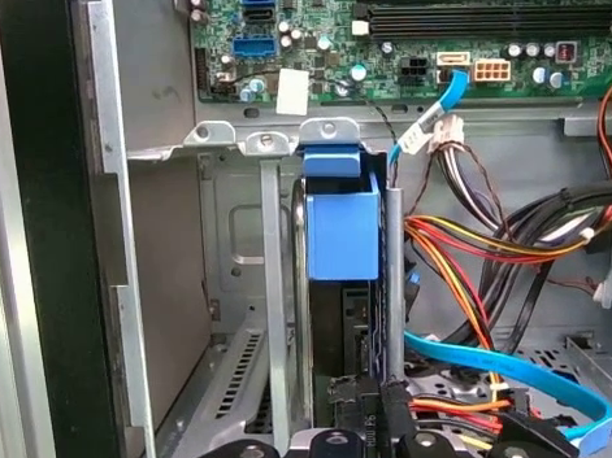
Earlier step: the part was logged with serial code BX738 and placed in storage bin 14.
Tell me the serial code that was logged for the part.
The logged serial code was BX738.

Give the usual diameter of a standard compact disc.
12 centimetres

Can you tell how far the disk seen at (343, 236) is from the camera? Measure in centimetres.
15.3

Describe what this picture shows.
It shows the inside of a computer with a green circuit board, a metal frame, a blue plastic part and many coloured cables.

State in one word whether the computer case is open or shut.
Open

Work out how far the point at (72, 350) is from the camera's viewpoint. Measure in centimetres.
14.8

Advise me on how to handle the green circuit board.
Ground yourself first and touch it only by its edges, avoiding the components.

